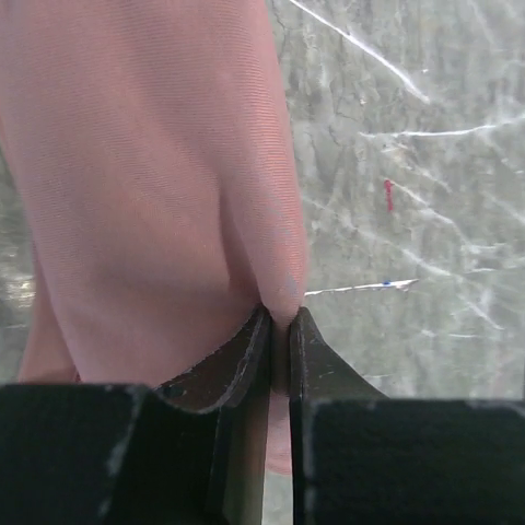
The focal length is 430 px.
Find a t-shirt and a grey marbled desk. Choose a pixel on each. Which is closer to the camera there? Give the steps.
T-shirt: at (150, 164), depth ≈ 13.0 cm
Grey marbled desk: at (423, 275), depth ≈ 24.2 cm
Compare the depths: 13.0 < 24.2
Closer to the camera: t-shirt
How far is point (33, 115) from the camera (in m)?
0.127
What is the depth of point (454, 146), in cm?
24.1
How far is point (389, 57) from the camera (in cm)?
21.2
